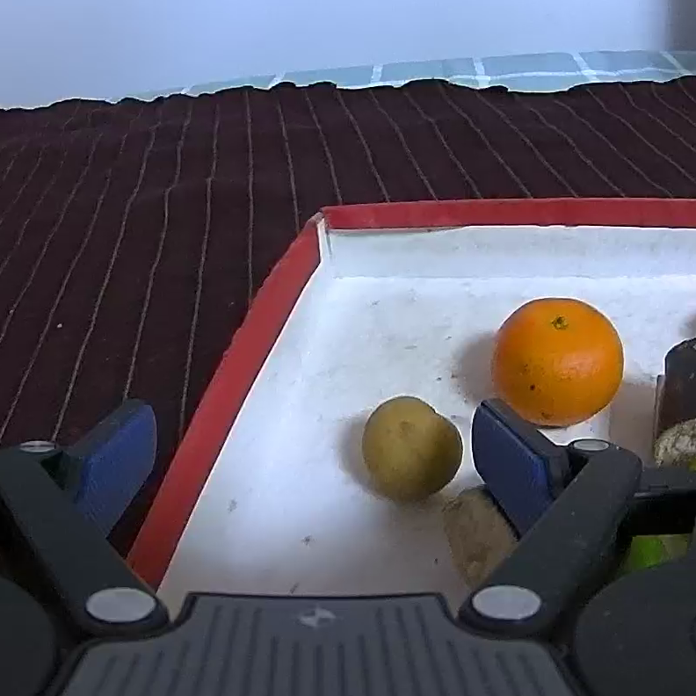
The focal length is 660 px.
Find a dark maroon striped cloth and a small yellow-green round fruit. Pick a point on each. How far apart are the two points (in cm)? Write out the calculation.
Dark maroon striped cloth: pixel (80, 257), depth ≈ 34.4 cm
Small yellow-green round fruit: pixel (411, 447), depth ≈ 17.5 cm
Difference across the image ≈ 16.4 cm
Depth difference = 34.4 − 17.5 = 16.9 cm
Straight-line distance = √(difference across the image² + depth difference²) = √(16.4² + 16.9²) = 23.5 cm
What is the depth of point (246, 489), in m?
0.190
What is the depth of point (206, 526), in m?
0.170
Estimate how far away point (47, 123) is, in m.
0.582
